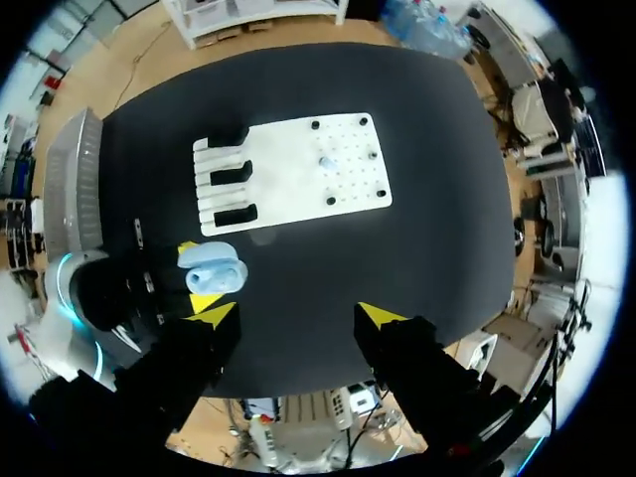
the case located at x=212, y=268 distance to camera	5.9 inches
depth of the spot at x=272, y=142	11.6 inches
lens-to-board located at x=288, y=178 distance	11.7 inches
the spot at x=307, y=226 camera distance	12.1 inches
the spot at x=233, y=79 depth value	11.4 inches
depth reading for the spot at x=327, y=250	12.3 inches
